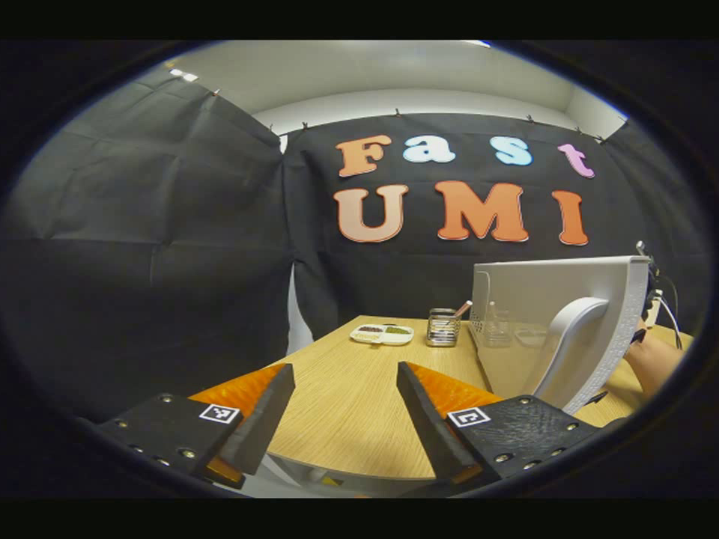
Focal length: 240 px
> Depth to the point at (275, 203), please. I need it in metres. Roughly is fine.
1.11
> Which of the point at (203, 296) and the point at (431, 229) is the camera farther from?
point at (431, 229)
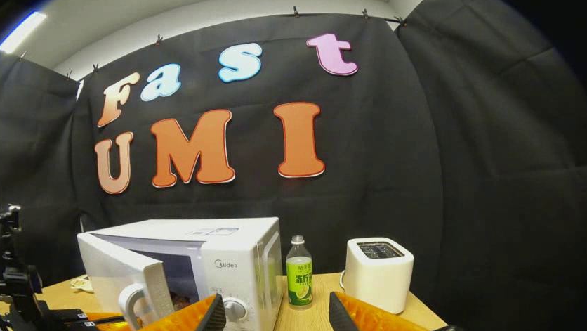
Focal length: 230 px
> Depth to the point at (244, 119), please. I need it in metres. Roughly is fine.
0.75
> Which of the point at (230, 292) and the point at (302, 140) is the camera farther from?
point at (302, 140)
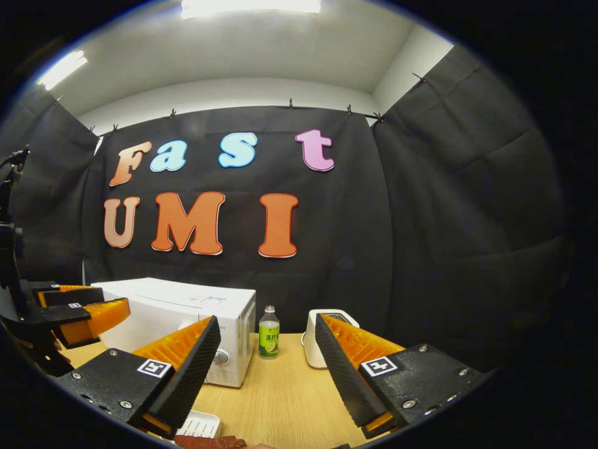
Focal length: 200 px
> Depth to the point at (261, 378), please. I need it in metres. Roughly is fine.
0.35
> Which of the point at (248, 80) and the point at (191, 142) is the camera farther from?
point at (248, 80)
